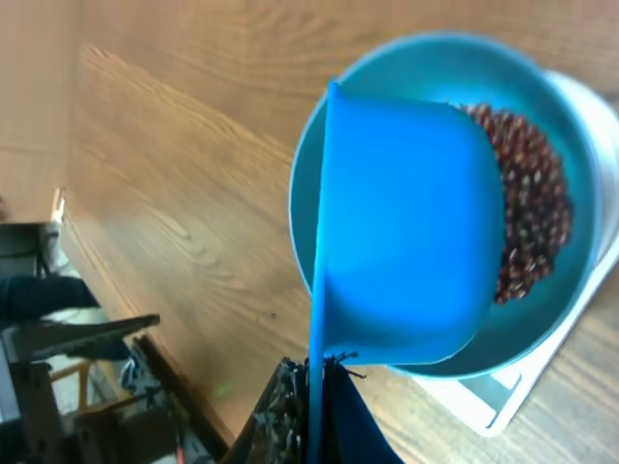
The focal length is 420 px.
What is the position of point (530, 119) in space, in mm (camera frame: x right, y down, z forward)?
(115, -59, 212)

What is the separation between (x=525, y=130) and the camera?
0.213 meters

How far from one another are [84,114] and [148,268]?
351 millimetres

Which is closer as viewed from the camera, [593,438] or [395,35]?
[593,438]

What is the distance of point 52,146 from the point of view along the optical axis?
833 millimetres

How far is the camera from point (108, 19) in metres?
0.675

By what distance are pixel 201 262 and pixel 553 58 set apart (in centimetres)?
42.1

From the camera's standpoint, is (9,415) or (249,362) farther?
(249,362)

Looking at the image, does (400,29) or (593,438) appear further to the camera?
(400,29)

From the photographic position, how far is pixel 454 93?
0.778 ft

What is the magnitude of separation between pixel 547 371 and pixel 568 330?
0.039 metres

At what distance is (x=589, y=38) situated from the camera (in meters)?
0.230

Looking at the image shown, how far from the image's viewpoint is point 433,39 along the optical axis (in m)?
0.188

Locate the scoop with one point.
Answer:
[402, 232]

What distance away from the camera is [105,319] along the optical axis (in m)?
0.759

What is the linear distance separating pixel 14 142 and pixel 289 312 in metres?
0.697

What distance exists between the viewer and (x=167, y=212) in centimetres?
57.8

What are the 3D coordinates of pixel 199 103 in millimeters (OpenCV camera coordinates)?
(-132, -155, 506)
